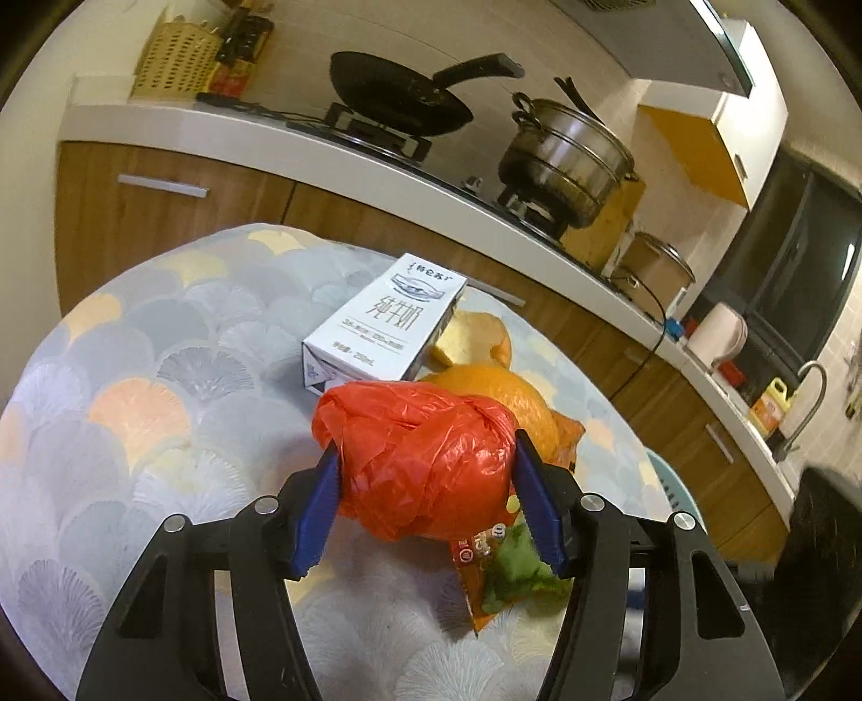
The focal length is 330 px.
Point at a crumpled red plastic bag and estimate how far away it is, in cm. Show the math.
Position in the image: (410, 432)
Edge pixels: (340, 457), (512, 468)
Size in pixels = √((512 - 340)² + (468 - 457)²) = 172 px
True size ≈ 5.7 cm
Depth = focal length × true size / size in pixels = 330 × 5.7 / 172 = 10.9 cm
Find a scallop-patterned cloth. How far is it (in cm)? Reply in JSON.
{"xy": [162, 378], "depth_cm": 13.0}
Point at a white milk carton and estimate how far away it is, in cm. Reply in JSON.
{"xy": [388, 329], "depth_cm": 18.5}
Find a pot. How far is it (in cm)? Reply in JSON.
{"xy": [566, 157], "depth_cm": 57.1}
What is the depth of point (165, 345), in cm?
14.3
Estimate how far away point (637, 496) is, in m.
0.268
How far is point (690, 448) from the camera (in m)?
0.703
